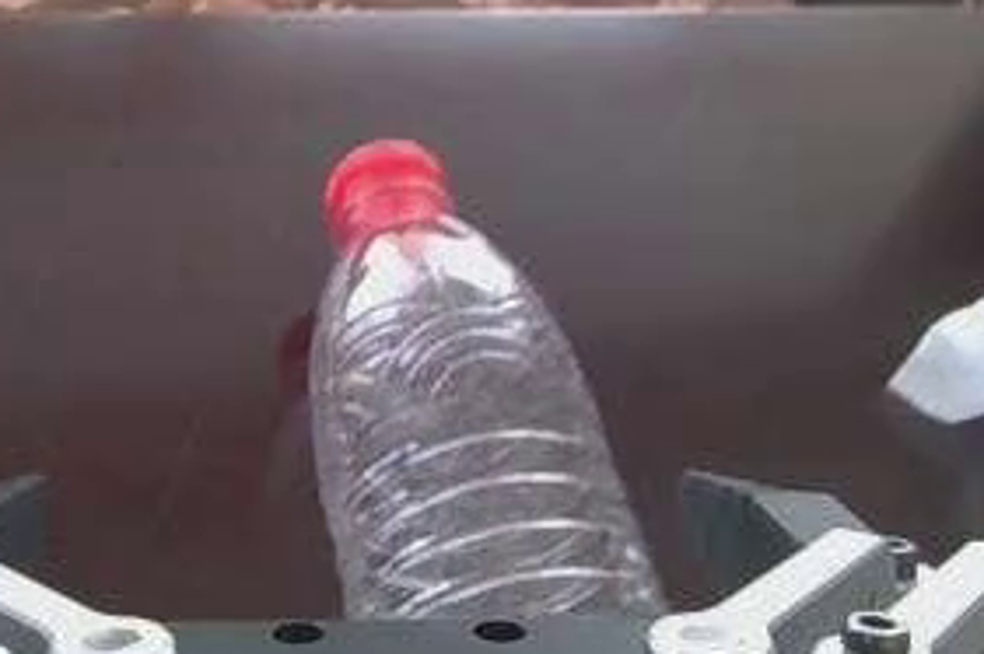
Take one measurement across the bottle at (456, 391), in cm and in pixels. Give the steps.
True size ~ 5.3 cm
Edge pixels: (312, 424), (575, 364)
Size in the image = sqrt((575 - 312)**2 + (424 - 364)**2) = 270 px
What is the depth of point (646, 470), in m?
0.349
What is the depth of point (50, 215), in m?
0.385
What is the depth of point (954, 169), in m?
0.485
